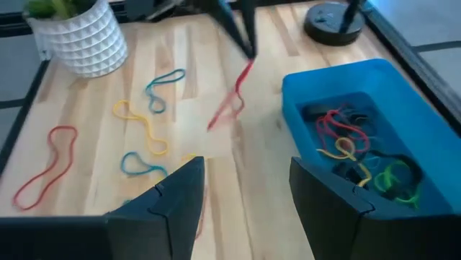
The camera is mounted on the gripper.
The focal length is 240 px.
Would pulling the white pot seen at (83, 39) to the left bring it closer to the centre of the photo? No
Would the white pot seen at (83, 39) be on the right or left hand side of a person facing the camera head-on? Right
